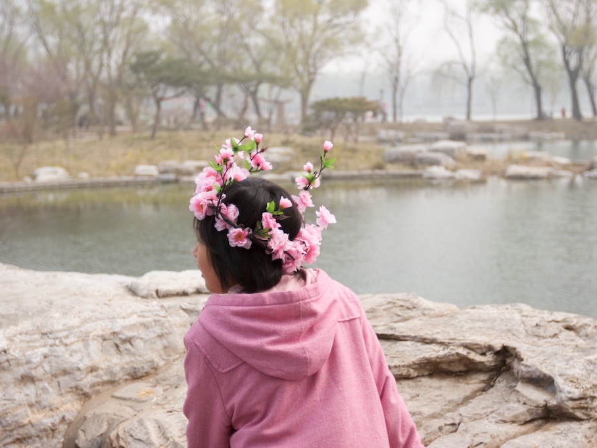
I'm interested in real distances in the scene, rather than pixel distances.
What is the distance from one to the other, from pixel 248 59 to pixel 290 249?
26876mm

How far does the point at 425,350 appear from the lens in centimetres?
218

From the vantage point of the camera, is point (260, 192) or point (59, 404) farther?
point (59, 404)

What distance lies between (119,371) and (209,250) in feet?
4.19

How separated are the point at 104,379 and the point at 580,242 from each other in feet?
18.6

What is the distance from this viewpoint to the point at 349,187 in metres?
11.3

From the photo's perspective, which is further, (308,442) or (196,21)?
(196,21)

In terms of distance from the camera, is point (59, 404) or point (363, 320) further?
point (59, 404)

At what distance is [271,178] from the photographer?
12.1 meters

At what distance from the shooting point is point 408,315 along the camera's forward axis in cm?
258

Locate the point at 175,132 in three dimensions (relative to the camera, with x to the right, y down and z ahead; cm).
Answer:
(-351, -262, 1702)

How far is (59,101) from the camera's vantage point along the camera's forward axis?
16132 mm

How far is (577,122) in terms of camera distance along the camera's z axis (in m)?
26.3

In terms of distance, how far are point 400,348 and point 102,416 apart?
3.57 feet

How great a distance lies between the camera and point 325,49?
22.8 meters

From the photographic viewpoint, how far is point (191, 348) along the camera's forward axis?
3.67 feet

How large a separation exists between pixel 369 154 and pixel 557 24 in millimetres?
16789

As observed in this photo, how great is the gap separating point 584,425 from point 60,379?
1738 mm

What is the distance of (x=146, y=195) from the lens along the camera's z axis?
10573 mm

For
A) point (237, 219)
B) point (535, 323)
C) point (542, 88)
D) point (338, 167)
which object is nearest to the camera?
point (237, 219)

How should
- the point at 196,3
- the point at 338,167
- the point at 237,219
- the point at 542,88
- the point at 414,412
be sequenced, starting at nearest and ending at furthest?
the point at 237,219
the point at 414,412
the point at 338,167
the point at 196,3
the point at 542,88

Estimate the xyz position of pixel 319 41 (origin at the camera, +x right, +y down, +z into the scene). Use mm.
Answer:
(819, -6988, 22565)

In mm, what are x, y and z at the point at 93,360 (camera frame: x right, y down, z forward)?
(-745, 494, 2162)
